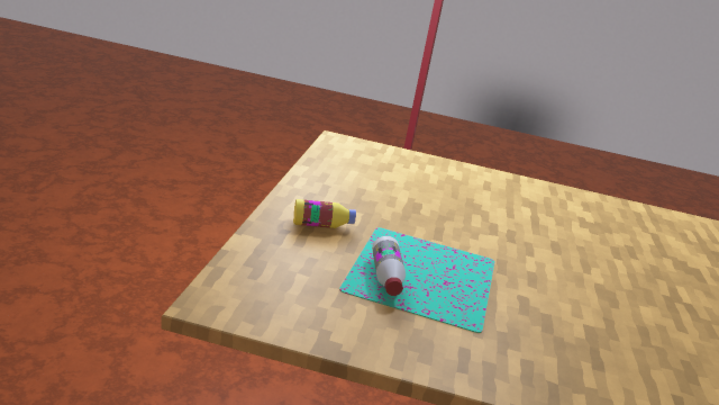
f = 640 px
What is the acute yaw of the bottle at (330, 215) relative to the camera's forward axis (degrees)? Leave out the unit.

78

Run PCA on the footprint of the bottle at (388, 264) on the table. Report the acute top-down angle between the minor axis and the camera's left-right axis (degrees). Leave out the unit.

9

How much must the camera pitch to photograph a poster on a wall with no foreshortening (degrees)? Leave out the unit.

25

